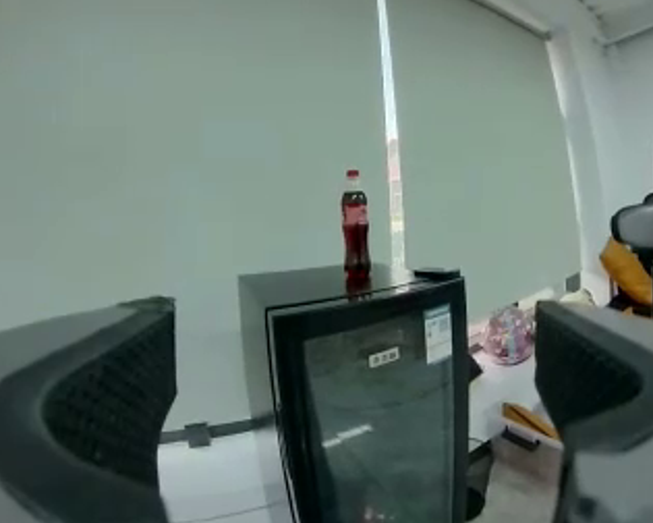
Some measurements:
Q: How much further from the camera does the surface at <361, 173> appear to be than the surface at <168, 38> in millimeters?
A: 339 mm
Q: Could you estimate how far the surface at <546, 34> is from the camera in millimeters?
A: 1648 mm
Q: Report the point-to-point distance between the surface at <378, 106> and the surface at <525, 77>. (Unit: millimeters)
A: 1306 mm
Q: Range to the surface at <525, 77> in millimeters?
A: 1556 mm
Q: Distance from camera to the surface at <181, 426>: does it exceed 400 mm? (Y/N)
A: Y
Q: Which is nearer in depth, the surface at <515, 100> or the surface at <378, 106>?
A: the surface at <378, 106>
